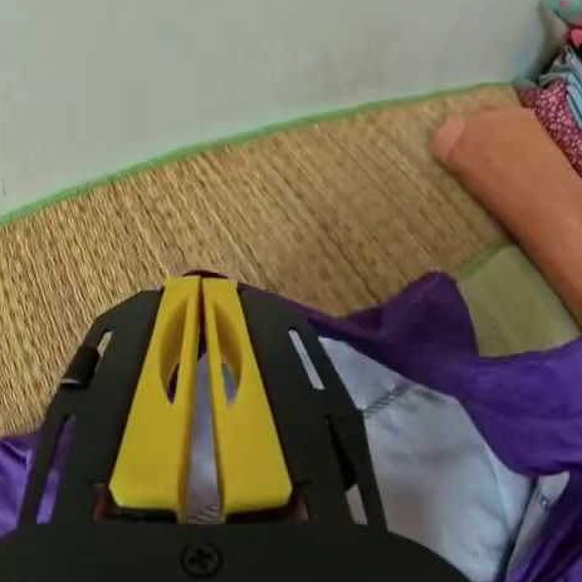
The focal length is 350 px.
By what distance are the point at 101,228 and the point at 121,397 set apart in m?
0.296

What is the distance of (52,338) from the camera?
25.7 centimetres

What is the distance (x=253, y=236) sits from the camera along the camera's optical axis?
35.6 cm

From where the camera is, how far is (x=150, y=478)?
6.0cm

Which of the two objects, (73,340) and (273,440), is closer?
(273,440)

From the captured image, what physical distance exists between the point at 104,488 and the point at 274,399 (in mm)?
43

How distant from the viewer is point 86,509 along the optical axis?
5.1cm

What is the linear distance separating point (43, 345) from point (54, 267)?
0.258 ft

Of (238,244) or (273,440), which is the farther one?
(238,244)

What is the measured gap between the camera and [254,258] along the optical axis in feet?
1.135

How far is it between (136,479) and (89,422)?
1.7cm

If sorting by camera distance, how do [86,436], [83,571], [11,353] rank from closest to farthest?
[83,571] < [86,436] < [11,353]

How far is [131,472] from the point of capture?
60mm

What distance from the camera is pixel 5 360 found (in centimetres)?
23.6

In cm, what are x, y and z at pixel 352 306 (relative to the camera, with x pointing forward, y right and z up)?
(35.4, 6.2, -1.4)

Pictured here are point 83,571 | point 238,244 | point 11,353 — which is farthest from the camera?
point 238,244

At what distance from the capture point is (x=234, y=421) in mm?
75

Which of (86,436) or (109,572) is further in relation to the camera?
(86,436)

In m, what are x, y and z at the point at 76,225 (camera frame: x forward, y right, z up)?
(0.306, -0.213, 0.068)

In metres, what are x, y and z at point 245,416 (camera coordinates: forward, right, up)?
(0.077, -0.009, -0.028)

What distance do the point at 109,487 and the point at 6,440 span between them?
0.240m

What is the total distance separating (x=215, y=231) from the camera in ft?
1.140
